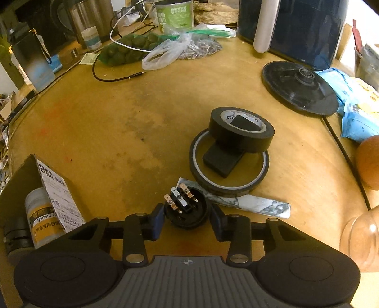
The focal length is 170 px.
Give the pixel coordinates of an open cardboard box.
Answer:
(18, 187)

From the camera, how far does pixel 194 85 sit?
267 mm

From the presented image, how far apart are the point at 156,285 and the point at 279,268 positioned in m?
0.040

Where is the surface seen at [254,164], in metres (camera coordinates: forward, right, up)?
(0.187, 0.075, 0.001)

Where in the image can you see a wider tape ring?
[241, 137]

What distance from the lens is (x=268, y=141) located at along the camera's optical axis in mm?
166

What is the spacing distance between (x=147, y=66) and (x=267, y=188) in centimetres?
28.9

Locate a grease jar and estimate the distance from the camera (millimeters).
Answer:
[41, 217], 118 millimeters

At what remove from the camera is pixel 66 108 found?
282 millimetres

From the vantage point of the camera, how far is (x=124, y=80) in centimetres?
29.6

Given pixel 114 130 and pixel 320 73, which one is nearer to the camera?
pixel 114 130

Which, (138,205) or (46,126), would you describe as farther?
(46,126)

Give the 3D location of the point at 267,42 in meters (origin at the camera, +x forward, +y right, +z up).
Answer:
(0.245, 0.149, 0.228)

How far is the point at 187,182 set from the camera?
181 mm

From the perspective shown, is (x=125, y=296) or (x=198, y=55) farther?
(x=198, y=55)

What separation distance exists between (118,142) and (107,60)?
247 mm

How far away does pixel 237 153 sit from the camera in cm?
18.0

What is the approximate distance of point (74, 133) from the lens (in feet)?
0.802

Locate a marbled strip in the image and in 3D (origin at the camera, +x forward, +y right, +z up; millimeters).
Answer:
(250,203), at (162, 62, -38)

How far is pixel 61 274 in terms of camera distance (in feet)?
0.127

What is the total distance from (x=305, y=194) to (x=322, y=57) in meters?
0.316
